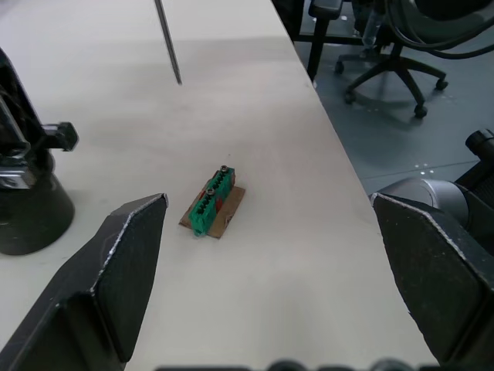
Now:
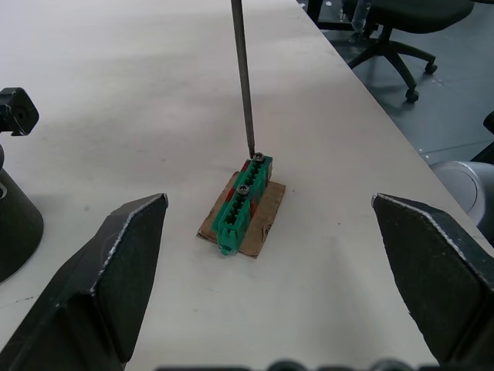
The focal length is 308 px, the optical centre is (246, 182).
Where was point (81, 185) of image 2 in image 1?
[101, 184]
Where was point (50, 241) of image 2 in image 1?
[79, 221]
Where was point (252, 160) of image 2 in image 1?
[219, 170]
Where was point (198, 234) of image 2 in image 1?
[180, 223]
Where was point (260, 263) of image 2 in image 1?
[222, 243]
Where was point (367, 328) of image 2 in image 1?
[282, 287]
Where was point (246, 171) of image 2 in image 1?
[214, 178]
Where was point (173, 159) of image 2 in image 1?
[168, 168]
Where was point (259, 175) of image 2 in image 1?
[223, 181]
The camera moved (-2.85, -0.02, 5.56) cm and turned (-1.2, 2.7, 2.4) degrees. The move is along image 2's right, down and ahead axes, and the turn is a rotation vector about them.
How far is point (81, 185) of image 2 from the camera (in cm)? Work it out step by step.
In image 1: (101, 184)
Lens distortion: small
Without the rotation = (101, 184) rotated by (1.2, -2.7, -2.4) degrees = (83, 184)
Disparity in x = 83 - 81 = 2 px, too small to triangulate
Depth ≈ 15.2 cm
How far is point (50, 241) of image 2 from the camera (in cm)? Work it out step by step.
In image 1: (79, 221)
Lens distortion: small
Without the rotation = (79, 221) rotated by (1.2, -2.7, -2.4) degrees = (62, 223)
Disparity in y = 223 - 241 = -18 px
Pixels from centre = 223 - 182 = 41 px
Depth = (focal length · move down - pixels from centre · move ahead) / disparity = (308 · (-0.02) - 41 · 5.56) / (-18) = (-6.16 - 227.96) / (-18) = -234.12 / (-18) = 13.0 cm
